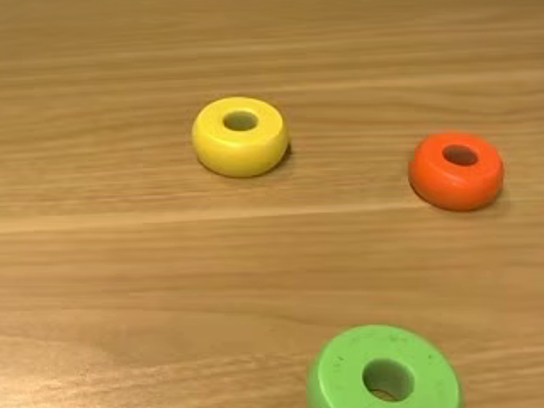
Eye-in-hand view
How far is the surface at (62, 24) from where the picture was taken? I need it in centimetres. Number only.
45
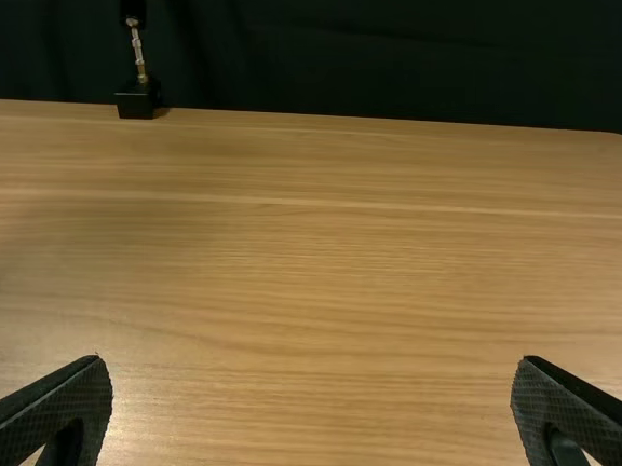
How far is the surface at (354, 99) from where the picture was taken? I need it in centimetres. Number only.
69
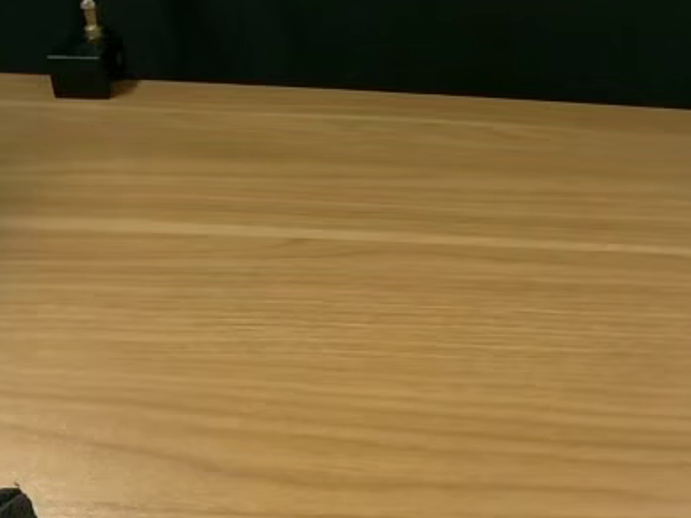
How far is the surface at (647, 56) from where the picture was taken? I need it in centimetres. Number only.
66
